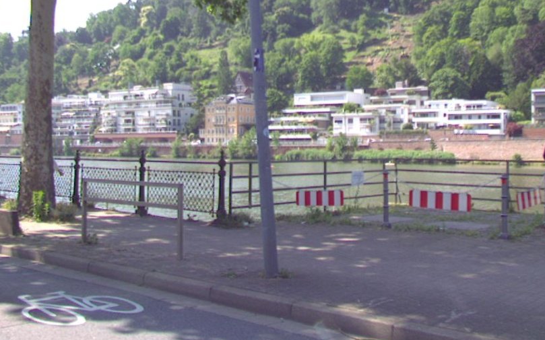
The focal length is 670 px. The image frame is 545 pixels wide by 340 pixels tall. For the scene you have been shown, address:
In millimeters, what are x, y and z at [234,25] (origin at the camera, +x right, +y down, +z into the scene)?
(-904, -3266, 15446)

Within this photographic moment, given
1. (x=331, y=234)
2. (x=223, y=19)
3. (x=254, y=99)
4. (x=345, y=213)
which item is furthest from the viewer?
(x=223, y=19)

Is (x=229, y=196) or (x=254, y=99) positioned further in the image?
(x=229, y=196)

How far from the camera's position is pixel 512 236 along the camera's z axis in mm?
9493

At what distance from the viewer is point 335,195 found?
442 inches

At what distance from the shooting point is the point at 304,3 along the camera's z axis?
14.4 metres

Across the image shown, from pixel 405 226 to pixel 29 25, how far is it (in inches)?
301

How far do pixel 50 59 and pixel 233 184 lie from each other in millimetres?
4160

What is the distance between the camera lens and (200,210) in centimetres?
1208

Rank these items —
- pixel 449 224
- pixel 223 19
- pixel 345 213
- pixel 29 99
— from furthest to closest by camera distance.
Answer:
pixel 223 19, pixel 345 213, pixel 29 99, pixel 449 224

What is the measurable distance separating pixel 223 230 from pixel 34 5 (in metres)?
5.41

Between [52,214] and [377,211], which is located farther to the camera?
[377,211]

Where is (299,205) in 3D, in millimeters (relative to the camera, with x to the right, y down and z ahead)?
(459, 591, 11695)

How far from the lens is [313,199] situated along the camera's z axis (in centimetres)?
1153

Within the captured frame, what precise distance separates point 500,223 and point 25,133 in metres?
8.62

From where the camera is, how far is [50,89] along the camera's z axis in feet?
40.8

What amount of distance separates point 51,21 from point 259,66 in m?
6.86

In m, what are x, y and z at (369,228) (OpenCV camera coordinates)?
(1.54, 0.90, 10.84)

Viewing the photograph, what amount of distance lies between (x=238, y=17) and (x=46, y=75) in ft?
16.7

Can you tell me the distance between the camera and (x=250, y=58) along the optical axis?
701 centimetres

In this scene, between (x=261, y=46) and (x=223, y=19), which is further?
(x=223, y=19)

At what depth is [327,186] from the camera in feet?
44.4

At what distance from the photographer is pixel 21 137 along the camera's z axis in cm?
1244
